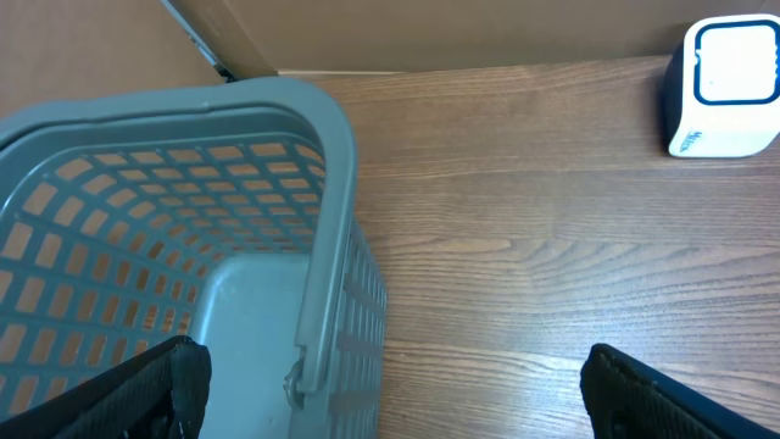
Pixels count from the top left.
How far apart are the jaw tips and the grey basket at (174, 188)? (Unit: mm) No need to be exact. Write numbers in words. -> three hundred twenty-two millimetres
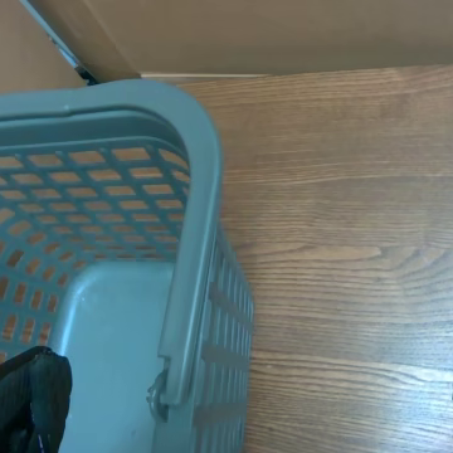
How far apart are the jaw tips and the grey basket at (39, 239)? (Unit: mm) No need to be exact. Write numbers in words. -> three hundred ninety-seven millimetres
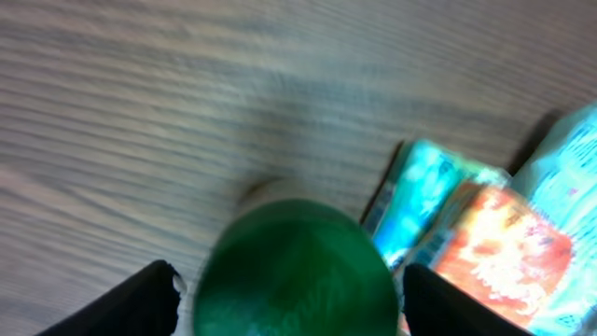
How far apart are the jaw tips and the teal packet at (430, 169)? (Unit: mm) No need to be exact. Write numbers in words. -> one hundred millimetres
